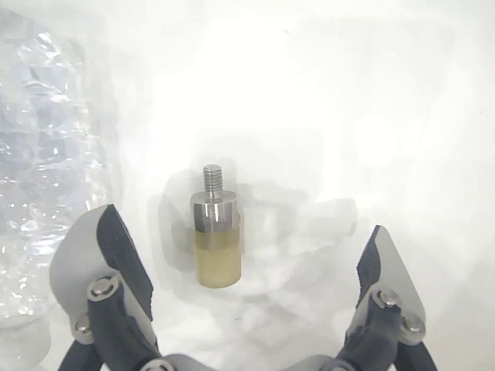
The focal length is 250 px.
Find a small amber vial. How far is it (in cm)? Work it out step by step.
Location: (214, 205)
Endpoints: (211, 164), (221, 287)
Span in pixels = √((221 - 211)² + (287 - 164)²) = 123 px
True span ≈ 6.6 cm
Depth = focal length · true span / span in pixels = 250 · 6.6 / 123 = 13.4 cm
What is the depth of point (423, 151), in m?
0.131
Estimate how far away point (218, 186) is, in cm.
12.7
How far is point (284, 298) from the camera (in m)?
0.163
